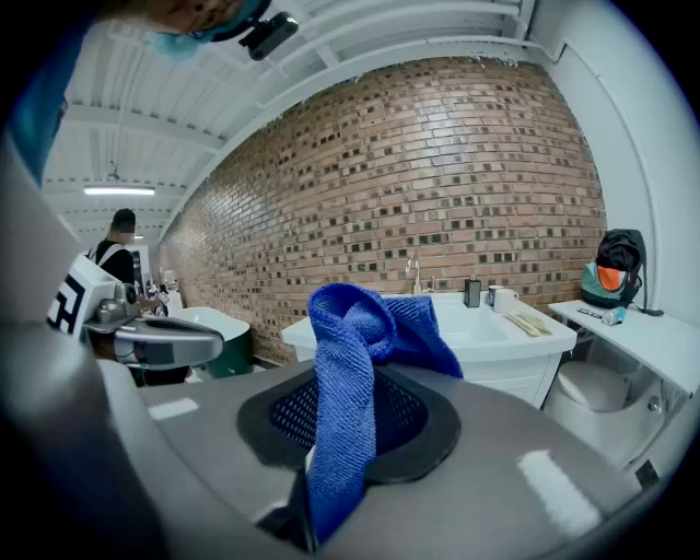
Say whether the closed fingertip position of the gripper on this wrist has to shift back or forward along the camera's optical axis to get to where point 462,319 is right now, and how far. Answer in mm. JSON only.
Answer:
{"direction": "forward", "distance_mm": 485}

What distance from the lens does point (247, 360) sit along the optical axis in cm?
138.3

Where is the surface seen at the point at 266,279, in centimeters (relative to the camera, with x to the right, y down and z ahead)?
(-75.5, 0.8, 134.5)

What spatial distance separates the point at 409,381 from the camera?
0.071 metres

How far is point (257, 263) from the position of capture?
136.6 centimetres

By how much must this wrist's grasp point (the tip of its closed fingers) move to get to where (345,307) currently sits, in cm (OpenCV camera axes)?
(0.2, -3.4, 0.0)

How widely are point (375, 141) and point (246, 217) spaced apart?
4.230ft

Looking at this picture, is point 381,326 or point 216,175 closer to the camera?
point 381,326

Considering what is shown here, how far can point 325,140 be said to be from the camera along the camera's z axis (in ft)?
3.130

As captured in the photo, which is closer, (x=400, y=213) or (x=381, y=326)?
(x=381, y=326)

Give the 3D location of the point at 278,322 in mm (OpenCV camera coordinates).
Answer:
(-658, 385, 1363)

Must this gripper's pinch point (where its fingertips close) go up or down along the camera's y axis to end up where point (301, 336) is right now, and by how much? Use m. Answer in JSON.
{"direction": "down", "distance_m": 0.160}

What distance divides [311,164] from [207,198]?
1874mm

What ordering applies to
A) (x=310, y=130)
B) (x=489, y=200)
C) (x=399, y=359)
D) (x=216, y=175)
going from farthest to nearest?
(x=216, y=175) → (x=310, y=130) → (x=489, y=200) → (x=399, y=359)

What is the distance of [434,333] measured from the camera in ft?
0.279

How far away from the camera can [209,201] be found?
168.1cm

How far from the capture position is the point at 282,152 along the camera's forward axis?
1.107 meters

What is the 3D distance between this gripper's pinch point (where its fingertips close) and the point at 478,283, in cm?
81.4

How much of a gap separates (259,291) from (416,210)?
1.420m

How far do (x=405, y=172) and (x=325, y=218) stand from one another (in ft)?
1.838

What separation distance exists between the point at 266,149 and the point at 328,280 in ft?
4.423

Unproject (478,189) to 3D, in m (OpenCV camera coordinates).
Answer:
(0.651, -0.462, 0.676)

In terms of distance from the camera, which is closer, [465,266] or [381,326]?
[381,326]

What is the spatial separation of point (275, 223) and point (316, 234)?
430 mm

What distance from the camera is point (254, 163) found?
125.3cm

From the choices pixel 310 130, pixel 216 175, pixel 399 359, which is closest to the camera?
pixel 399 359

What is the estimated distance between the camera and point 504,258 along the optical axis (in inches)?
26.63
